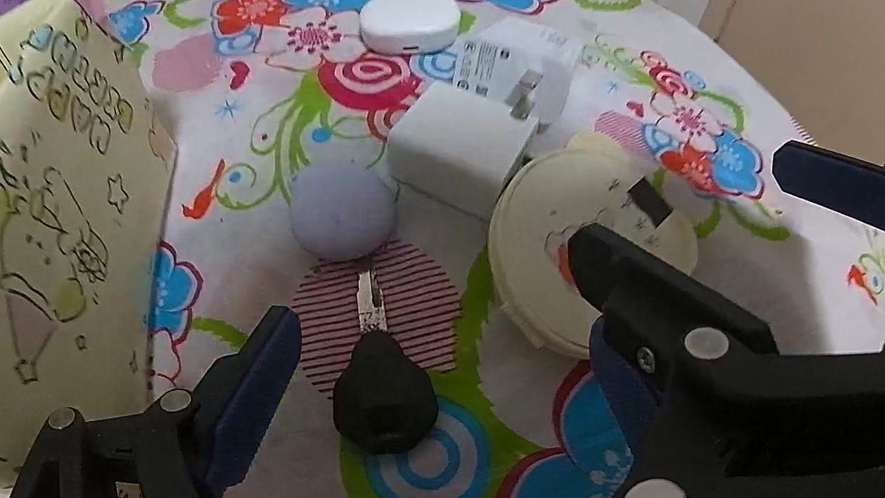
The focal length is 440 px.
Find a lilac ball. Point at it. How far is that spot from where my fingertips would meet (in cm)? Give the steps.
Where the fingertips would meet: pixel (442, 309), depth ≈ 13.1 cm
Lilac ball: pixel (341, 210), depth ≈ 15.0 cm
Ahead = object depth - fingertip depth = 15.0 - 13.1 = 1.9 cm
Right of the fingertips ≈ -3.5 cm
Down from the fingertips ≈ -2.9 cm
Total distance = √(ahead² + right² + down²) = √(1.9² + (-3.5)² + (-2.9)²) = 4.9 cm
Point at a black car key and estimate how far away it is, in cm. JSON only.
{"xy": [382, 392], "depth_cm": 11.9}
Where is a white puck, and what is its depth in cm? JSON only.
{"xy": [409, 25], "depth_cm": 21.2}
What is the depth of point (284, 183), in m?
0.17
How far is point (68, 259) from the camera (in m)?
0.09
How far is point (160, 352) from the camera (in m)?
0.12
